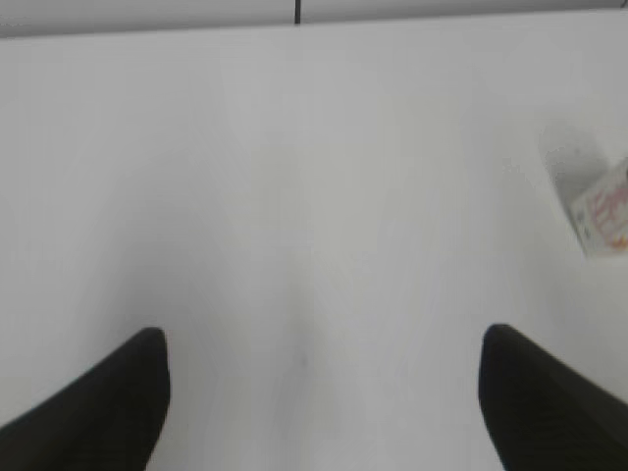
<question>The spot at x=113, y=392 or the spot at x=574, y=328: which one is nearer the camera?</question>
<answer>The spot at x=113, y=392, I think.</answer>
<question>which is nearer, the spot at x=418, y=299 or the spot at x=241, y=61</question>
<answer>The spot at x=418, y=299 sits closer.</answer>
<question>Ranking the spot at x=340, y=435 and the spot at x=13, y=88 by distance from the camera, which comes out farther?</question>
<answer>It would be the spot at x=13, y=88.</answer>
